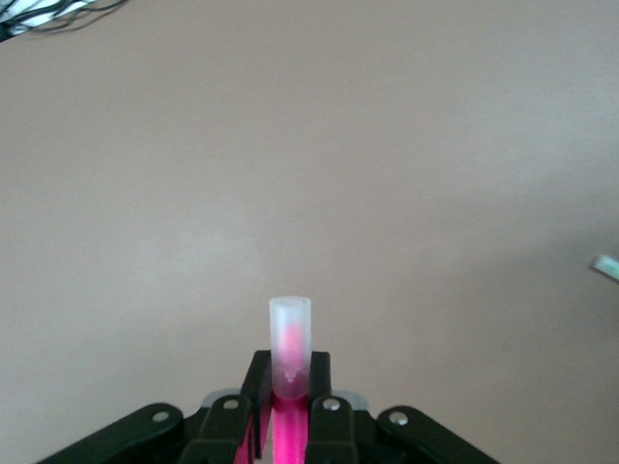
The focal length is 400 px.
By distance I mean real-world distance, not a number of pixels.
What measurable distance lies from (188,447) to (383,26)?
17.80 inches

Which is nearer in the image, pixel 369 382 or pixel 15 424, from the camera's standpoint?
pixel 369 382

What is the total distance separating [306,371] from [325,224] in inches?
12.00

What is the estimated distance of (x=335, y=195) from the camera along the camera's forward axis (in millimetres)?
446

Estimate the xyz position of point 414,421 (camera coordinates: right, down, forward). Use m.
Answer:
(0.029, 0.052, 0.107)

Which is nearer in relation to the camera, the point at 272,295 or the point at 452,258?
the point at 452,258

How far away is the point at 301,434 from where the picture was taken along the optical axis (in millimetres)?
150

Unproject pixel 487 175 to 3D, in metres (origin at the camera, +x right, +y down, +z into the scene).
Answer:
(0.190, -0.061, 0.422)

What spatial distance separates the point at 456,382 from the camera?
0.431 meters

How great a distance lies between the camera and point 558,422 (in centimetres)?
41.6

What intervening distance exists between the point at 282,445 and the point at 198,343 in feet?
1.146

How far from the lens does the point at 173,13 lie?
469 millimetres

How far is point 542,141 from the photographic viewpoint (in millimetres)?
414

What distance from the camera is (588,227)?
408 millimetres

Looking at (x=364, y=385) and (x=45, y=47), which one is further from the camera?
(x=45, y=47)

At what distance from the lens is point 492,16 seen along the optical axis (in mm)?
418

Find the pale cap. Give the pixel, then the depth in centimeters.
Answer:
(291, 330), 14.8 centimeters

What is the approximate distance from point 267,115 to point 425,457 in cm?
41.4
